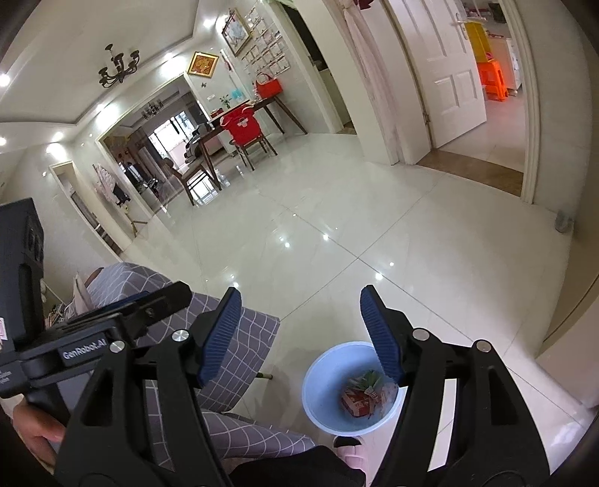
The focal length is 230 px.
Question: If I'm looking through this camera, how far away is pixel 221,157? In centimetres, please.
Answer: 415.2 centimetres.

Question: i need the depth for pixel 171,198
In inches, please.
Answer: 159.4 inches.

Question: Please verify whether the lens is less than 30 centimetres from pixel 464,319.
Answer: No.

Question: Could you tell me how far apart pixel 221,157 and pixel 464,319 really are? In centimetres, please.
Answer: 447.0 centimetres.

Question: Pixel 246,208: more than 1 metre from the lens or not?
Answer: Yes.

